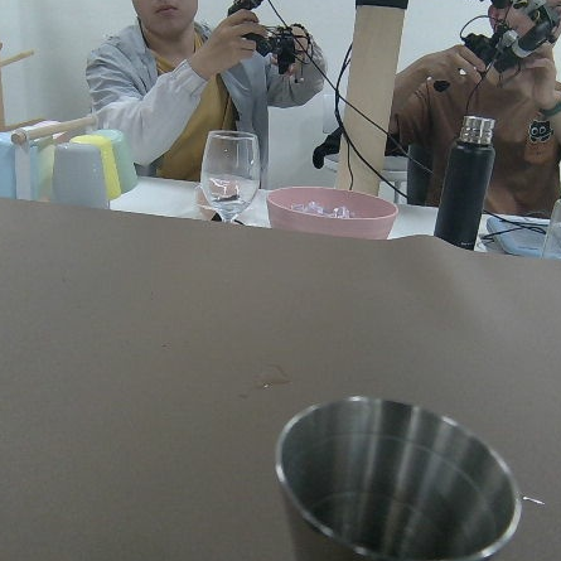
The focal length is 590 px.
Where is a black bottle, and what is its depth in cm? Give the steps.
Pixel: (465, 184)
Endpoints: (445, 177), (487, 185)
Apparent size = √((487 - 445)² + (185 - 177)²) = 43 px
Physical size ≈ 6.7 cm
Distance from the camera = focal length · physical size / apparent size = 590 · 6.7 / 43 = 91.9 cm
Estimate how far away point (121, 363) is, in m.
0.371
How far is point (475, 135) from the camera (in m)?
0.929
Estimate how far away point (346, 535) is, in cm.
14.3
